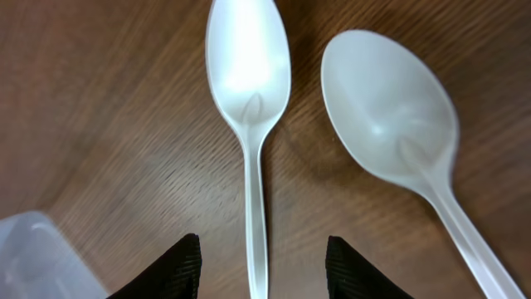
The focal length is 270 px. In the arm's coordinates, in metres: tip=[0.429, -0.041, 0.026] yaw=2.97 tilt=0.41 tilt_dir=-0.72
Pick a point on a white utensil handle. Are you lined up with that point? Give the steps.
White utensil handle: pixel (499, 286)
Going straight down, the gripper lands at: (289, 205)
Gap right in the image: about 0.084 m
Gap up in the image: about -0.019 m
Image right, in the arm's axes = (cos(yaw), sin(yaw)) = (cos(2.97), sin(2.97)) = (-0.985, 0.171)
Image up, in the arm's axes = (-sin(yaw), cos(yaw)) = (-0.171, -0.985)
Move = gap right * image right + gap up * image up = 0.084 * (-0.985, 0.171) + (-0.019) * (-0.171, -0.985) = (-0.079, 0.033) m
Goal = tip + move = (0.429, -0.041) + (-0.079, 0.033) = (0.350, -0.008) m
Length of the move = sqrt((-0.079)^2 + 0.033^2) = 0.086 m
Lined up (within 0.02 m)? 0.086 >= 0.02, so no
